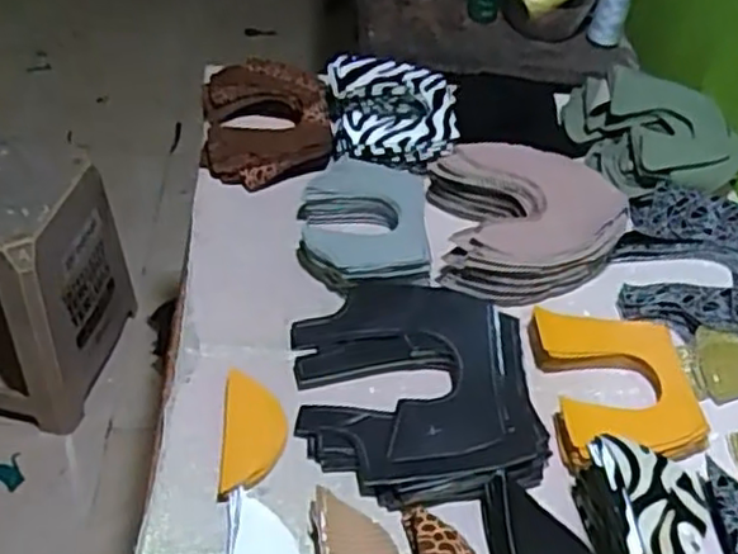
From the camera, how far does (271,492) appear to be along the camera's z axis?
617mm

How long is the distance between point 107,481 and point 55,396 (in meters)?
0.165

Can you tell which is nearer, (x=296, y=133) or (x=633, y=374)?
(x=633, y=374)

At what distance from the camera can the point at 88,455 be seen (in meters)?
1.424

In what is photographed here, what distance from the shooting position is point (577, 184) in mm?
831

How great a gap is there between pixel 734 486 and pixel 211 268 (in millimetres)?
480

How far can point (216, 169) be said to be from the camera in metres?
0.865

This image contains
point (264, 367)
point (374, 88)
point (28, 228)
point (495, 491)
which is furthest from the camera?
point (28, 228)

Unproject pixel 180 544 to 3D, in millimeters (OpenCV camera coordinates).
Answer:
(-130, 185, 578)

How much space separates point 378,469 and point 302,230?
287 millimetres

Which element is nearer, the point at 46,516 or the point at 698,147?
the point at 698,147

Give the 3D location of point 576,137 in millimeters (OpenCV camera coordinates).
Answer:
(234, -157, 937)

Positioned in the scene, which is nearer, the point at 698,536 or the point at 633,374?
the point at 698,536

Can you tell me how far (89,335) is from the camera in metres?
1.386

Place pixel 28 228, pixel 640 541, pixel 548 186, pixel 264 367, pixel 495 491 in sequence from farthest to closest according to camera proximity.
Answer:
pixel 28 228, pixel 548 186, pixel 264 367, pixel 495 491, pixel 640 541

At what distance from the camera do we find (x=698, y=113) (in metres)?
0.929

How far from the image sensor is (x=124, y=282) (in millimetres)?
1641

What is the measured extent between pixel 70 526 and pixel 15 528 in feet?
0.270

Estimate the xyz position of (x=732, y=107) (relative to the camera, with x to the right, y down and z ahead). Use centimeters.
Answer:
(42.0, -19.6, 95.7)

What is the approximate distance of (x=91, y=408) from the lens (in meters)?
1.468

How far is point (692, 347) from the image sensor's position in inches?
29.25

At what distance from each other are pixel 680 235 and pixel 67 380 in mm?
990

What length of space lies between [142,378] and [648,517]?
3.751 ft
